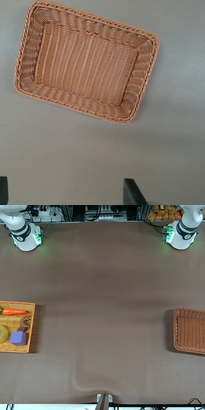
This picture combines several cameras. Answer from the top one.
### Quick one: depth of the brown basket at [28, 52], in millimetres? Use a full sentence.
Seen from the camera, the brown basket at [28, 52] lies at a depth of 531 mm.

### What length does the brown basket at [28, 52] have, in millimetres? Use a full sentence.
In the real world, the longest dimension of the brown basket at [28, 52] is about 345 mm.

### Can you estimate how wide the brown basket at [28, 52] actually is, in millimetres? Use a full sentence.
The breadth of the brown basket at [28, 52] is about 245 mm.

